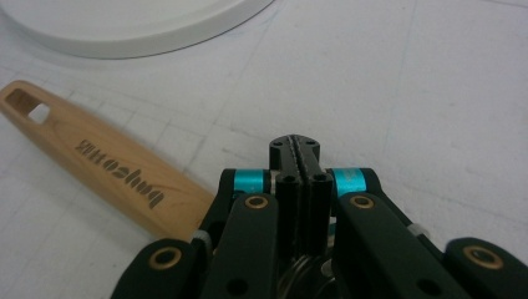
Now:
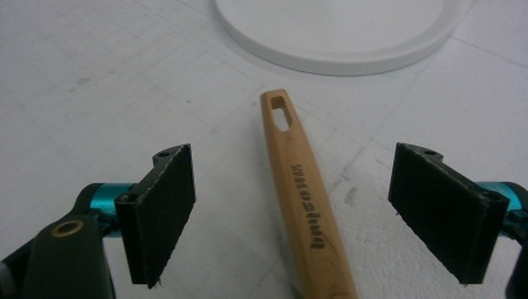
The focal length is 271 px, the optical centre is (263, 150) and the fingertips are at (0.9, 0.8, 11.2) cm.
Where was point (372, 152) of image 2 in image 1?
[217, 140]
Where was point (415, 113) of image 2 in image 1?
[267, 74]
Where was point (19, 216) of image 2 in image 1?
out of view
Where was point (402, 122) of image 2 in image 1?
[252, 90]
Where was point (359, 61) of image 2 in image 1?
[185, 25]
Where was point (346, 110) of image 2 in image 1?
[182, 93]
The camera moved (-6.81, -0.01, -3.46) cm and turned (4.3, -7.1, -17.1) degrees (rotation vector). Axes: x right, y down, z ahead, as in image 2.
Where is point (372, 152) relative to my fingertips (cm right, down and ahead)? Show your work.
Same point in image 1: (217, 140)
Lens distortion: small
With the camera's turn undone = (217, 140) rotated by (-4.3, 7.1, 17.1) degrees = (252, 152)
Disparity in x = 252 - 372 = -120 px
Pixels from centre = 252 - 263 = -11 px
Depth = (focal length * move right - pixels from centre * move ahead) / disparity = (271 * (-6.81) - (-11) * (-3.46)) / (-120) = (-1845.51 - 38.06) / (-120) = -1883.57 / (-120) = 15.7 cm
Right of the camera = (x - centre x) * depth / focal length = (372 - 263) * 15.7 / 271 = 6.3 cm
Down from the camera = (y - centre y) * depth / focal length = (152 - 150) * 15.7 / 271 = 0.1 cm
From the fingertips = (right, down, depth) - fingertips = (6.3, 0.1, 15.7) - (0.9, 0.8, 11.2) = (5.4, -0.7, 4.5) cm
Between the fingers? no
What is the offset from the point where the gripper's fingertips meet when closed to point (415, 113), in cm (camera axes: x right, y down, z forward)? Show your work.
Same point in image 1: (267, 74)
Lens distortion: small
With the camera's turn undone = (267, 74) rotated by (-4.3, 7.1, 17.1) degrees = (319, 104)
Disparity in x = 319 - 415 = -96 px
Pixels from centre = 319 - 263 = 56 px
Depth = (focal length * move right - pixels from centre * move ahead) / disparity = (271 * (-6.81) - 56 * (-3.46)) / (-96) = (-1845.51 - (-193.76)) / (-96) = -1651.75 / (-96) = 17.2 cm
Right of the camera = (x - centre x) * depth / focal length = (415 - 263) * 17.2 / 271 = 9.6 cm
Down from the camera = (y - centre y) * depth / focal length = (113 - 150) * 17.2 / 271 = -2.3 cm
From the fingertips = (right, down, depth) - fingertips = (9.6, -2.3, 17.2) - (0.9, 0.8, 11.2) = (8.7, -3.1, 6.0) cm
Between the fingers? no
